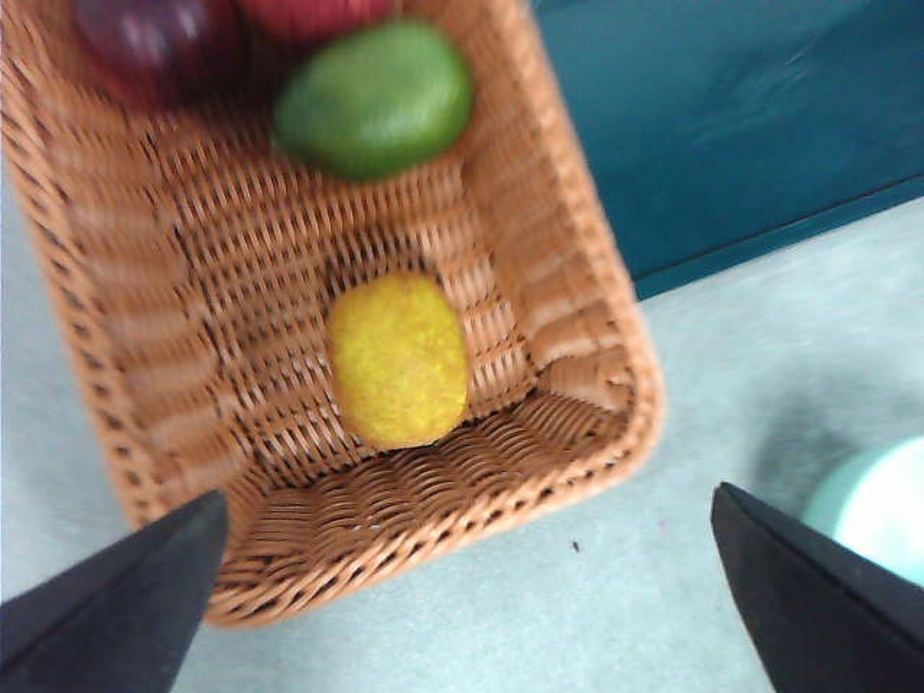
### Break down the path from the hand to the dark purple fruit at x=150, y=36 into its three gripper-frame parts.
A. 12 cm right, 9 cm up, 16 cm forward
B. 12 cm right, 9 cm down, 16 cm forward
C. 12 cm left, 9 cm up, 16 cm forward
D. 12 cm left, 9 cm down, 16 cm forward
C.

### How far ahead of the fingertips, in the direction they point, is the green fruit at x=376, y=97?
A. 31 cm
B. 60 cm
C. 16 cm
C.

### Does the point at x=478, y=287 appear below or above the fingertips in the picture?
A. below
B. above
B.

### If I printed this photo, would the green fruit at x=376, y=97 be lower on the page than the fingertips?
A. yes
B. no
B.

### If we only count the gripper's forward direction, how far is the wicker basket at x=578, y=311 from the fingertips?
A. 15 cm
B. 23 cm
A.

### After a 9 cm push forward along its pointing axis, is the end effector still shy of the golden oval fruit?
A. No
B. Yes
B.

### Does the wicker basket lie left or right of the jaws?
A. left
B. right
B.

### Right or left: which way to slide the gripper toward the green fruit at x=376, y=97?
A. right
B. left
B.

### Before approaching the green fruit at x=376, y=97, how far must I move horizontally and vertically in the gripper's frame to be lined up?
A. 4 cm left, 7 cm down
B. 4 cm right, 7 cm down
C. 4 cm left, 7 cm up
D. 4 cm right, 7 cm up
C.

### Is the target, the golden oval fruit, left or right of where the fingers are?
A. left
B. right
A.

